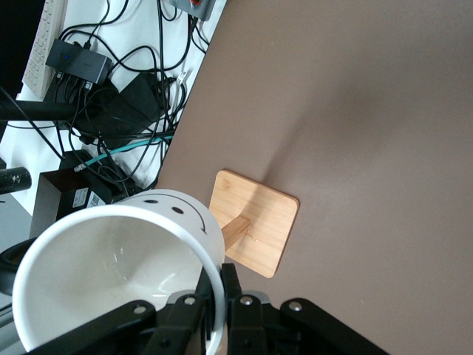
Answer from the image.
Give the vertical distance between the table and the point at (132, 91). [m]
0.025
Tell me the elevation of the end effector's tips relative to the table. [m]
0.331
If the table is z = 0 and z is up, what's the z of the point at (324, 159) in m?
0.000
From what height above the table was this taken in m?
0.459
